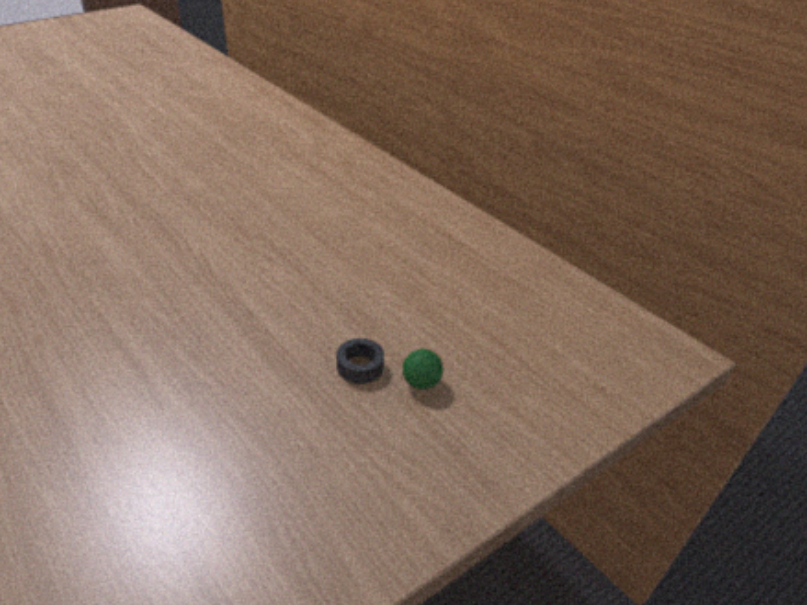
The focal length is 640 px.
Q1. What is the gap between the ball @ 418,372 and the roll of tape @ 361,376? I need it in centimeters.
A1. 2.1 cm

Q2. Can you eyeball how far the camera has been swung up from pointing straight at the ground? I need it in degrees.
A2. 52°

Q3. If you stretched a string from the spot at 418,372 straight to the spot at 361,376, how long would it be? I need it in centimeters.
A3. 5.8 cm

